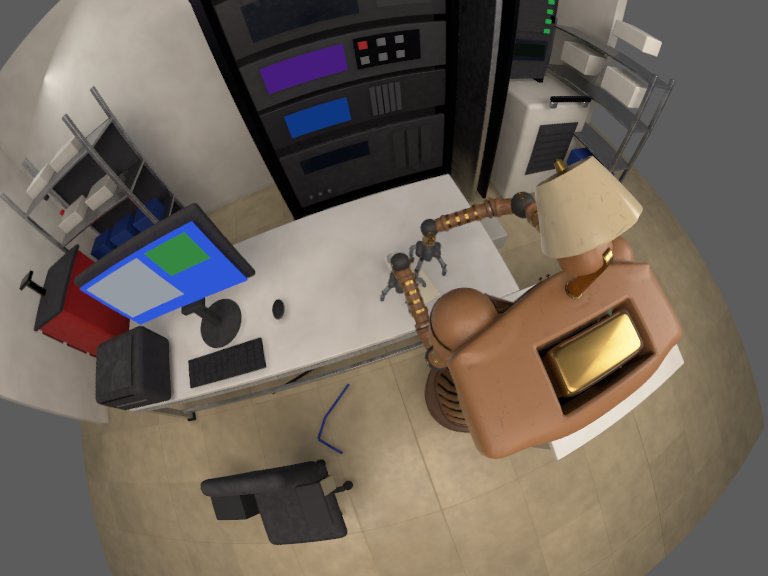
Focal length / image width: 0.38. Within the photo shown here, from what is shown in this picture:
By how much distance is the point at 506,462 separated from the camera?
5.832 feet

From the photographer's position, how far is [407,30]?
1.476 metres

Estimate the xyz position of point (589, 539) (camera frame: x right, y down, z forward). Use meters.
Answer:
(1.648, 2.017, 1.330)

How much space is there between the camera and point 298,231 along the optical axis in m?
1.936

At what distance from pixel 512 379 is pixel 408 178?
2.792 meters

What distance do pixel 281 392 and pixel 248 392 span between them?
1.040 ft

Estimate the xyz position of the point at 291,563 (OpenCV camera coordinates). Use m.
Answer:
(-0.729, 2.171, 1.526)

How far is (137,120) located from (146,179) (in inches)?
28.59

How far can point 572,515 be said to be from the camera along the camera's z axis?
1.474 m

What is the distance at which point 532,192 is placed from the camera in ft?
9.180

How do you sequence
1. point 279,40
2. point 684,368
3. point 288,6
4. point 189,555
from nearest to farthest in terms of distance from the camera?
1. point 288,6
2. point 279,40
3. point 189,555
4. point 684,368

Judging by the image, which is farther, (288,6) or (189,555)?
(189,555)

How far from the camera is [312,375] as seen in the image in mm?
2232

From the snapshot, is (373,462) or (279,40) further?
(373,462)

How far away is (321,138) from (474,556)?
12.257 ft

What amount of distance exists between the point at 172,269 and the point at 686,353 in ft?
13.702

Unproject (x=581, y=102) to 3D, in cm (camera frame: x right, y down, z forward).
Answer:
(166.7, -156.6, 175.4)

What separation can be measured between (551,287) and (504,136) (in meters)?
2.343

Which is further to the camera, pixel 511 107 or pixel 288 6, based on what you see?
pixel 511 107

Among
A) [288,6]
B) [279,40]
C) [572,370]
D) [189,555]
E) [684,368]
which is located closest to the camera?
[572,370]

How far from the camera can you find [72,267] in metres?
1.406

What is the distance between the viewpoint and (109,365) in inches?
49.90

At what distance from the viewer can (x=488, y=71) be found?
5.184 ft
